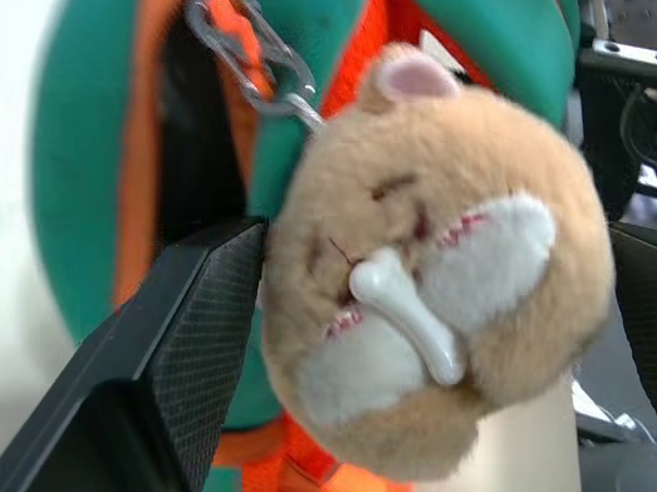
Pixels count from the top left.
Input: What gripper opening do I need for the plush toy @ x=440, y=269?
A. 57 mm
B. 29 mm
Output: A
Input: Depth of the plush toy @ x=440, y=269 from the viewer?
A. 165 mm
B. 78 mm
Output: B
